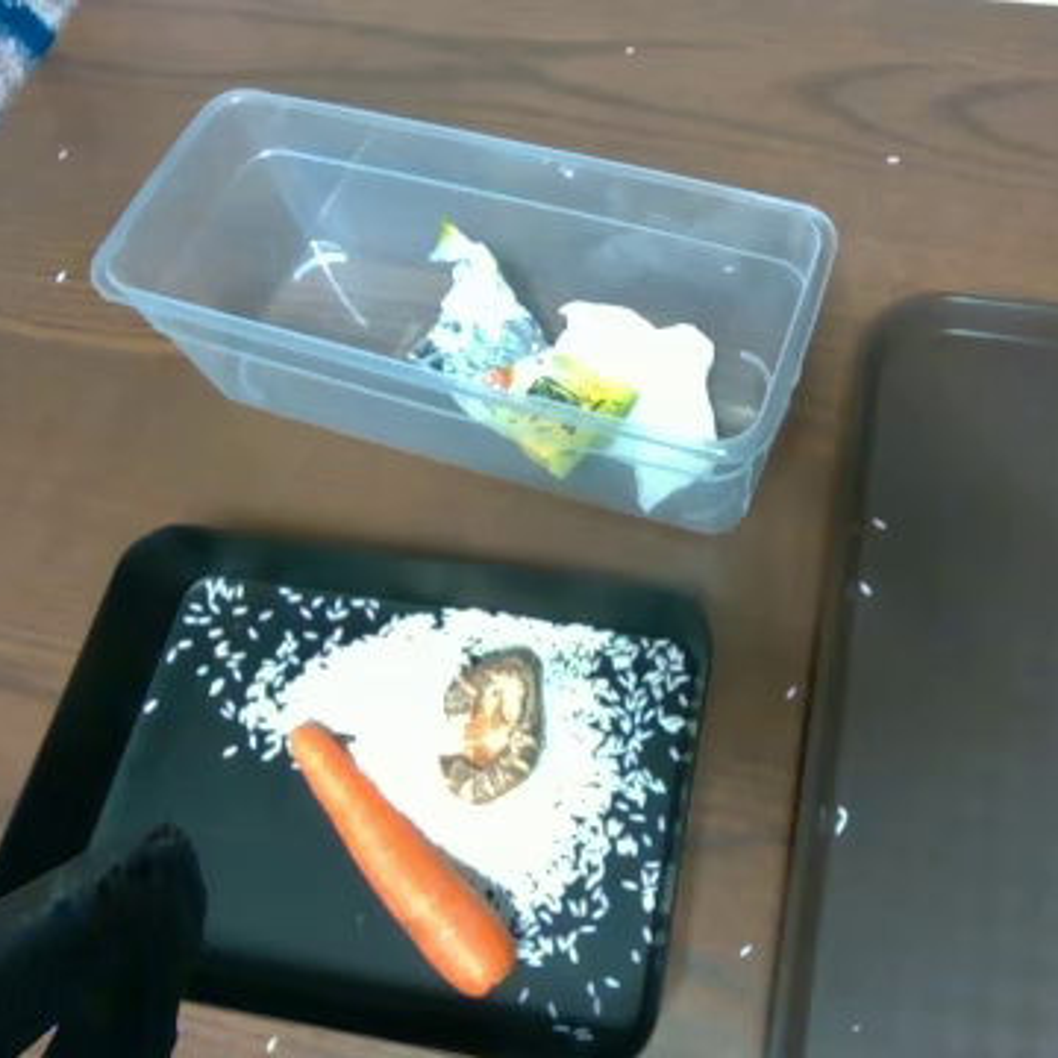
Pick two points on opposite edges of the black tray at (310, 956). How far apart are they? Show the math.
Real size ~ 27.0 cm
Edges: (46, 746), (683, 837)
Size in pixels = sqrt((683 - 46)**2 + (837 - 746)**2) = 643 px
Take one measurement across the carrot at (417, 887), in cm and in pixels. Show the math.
Real size ~ 12.9 cm
Edges: (294, 754), (502, 979)
Size in pixels = sqrt((502 - 294)**2 + (979 - 754)**2) = 306 px
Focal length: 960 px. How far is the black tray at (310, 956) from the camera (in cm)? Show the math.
Distance = focal length * real size / size in pixels = 960 * 27.0 / 643 = 40.3 cm
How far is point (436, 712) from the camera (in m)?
0.410
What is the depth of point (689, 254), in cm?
45.7
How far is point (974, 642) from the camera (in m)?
0.423
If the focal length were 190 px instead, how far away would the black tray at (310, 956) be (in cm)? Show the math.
Distance = focal length * real size / size in pixels = 190 * 27.0 / 643 = 8.0 cm
